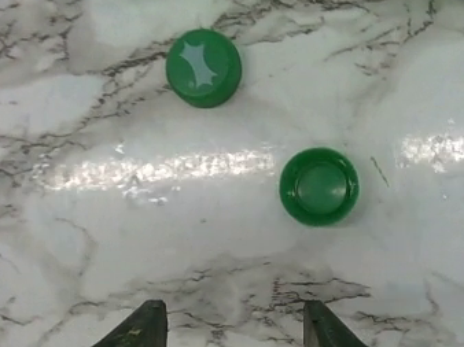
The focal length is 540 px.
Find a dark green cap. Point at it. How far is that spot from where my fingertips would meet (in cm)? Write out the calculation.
Where the fingertips would meet: at (234, 314), depth ≈ 14.9 cm
Dark green cap: at (205, 69), depth ≈ 21.1 cm
Ahead = object depth - fingertip depth = 21.1 - 14.9 = 6.2 cm
Right of the fingertips ≈ -1.4 cm
Down from the fingertips ≈ -8.8 cm
Total distance = sqrt(ahead^2 + right^2 + down^2) = sqrt(6.2^2 + (-1.4)^2 + (-8.8)^2) = 10.9 cm
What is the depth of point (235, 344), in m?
0.231
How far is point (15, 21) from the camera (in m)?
0.245
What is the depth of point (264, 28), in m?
0.218
